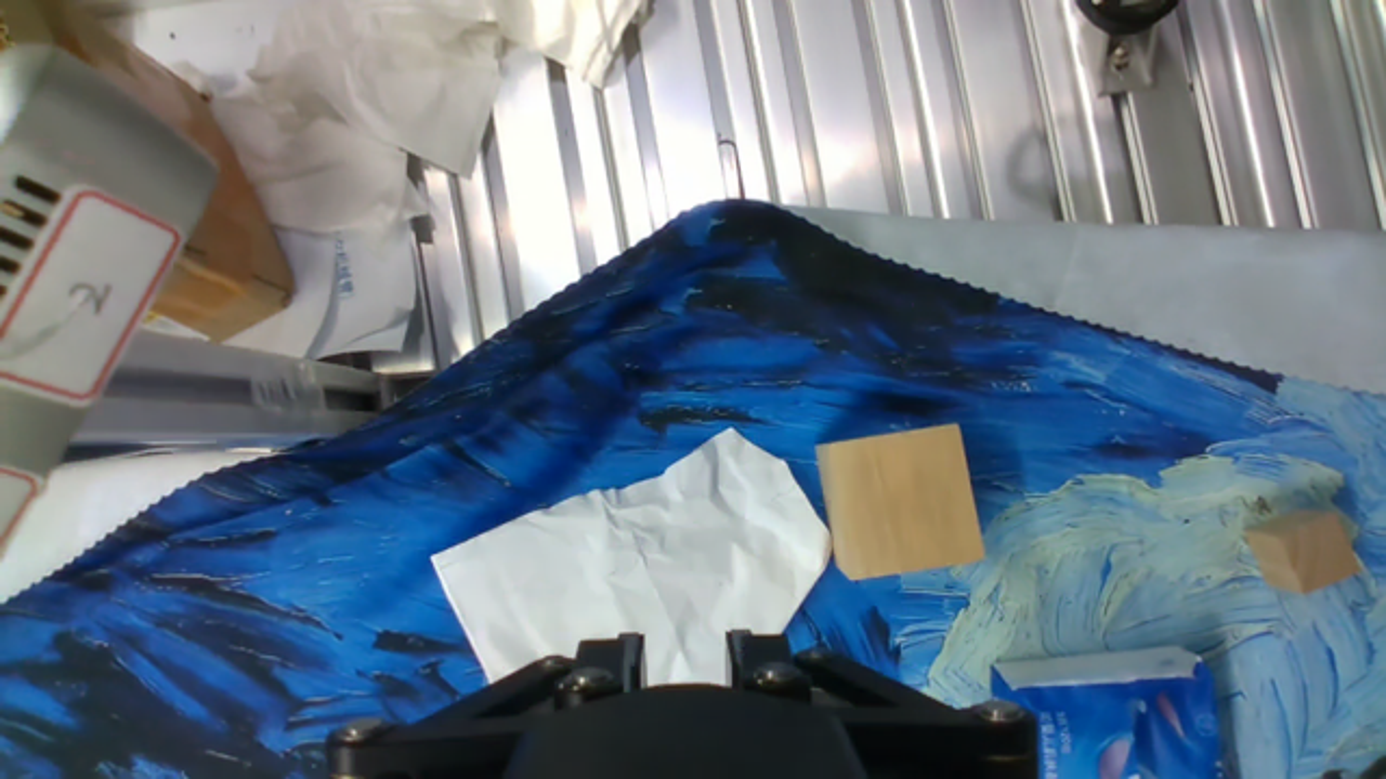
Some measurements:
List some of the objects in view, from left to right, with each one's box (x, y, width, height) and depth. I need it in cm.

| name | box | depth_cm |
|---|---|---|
| blue painted cloth | [0, 203, 1386, 574] | 46.8 |
| brown cardboard box | [0, 0, 295, 340] | 41.9 |
| white crumpled paper | [212, 0, 431, 232] | 47.8 |
| white crumpled paper | [433, 428, 396, 256] | 46.8 |
| small wooden block | [816, 424, 169, 156] | 41.8 |
| blue plastic packet | [992, 647, 232, 132] | 42.6 |
| small wooden block | [1245, 511, 115, 82] | 44.4 |

